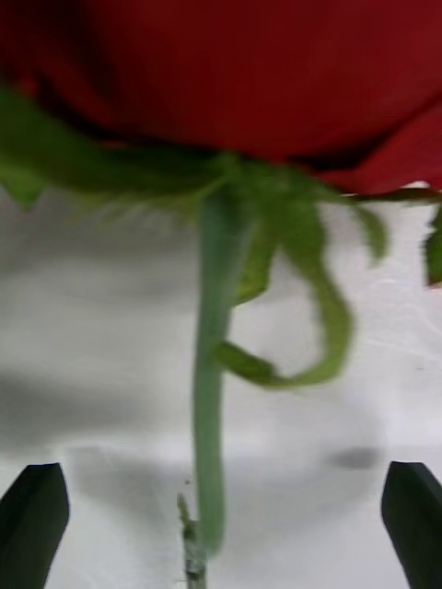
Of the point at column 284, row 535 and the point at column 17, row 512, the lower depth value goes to the point at column 17, row 512.
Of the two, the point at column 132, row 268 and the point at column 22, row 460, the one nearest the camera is the point at column 132, row 268.
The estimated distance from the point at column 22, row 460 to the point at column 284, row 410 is 80mm.
